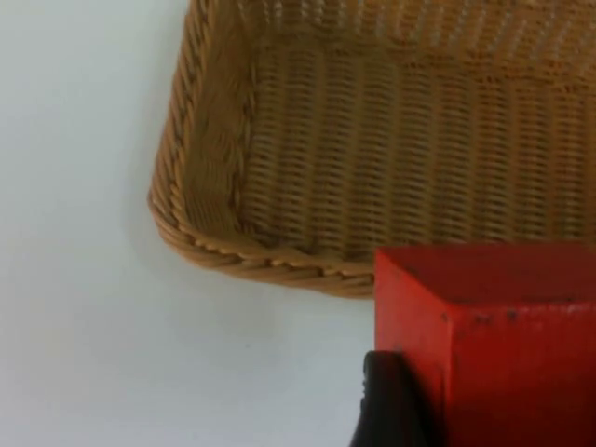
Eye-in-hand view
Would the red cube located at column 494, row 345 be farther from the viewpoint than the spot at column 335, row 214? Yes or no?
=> no
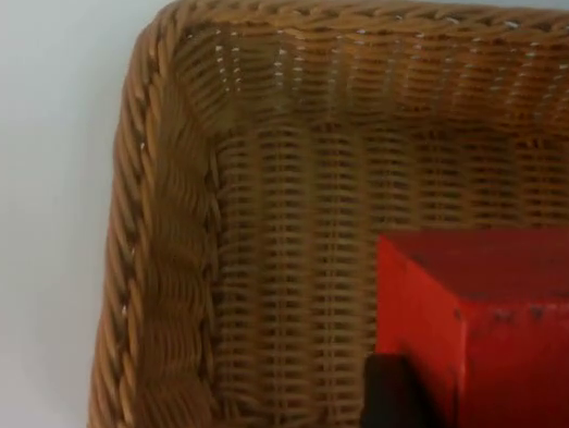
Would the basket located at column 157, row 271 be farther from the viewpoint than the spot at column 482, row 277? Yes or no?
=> yes
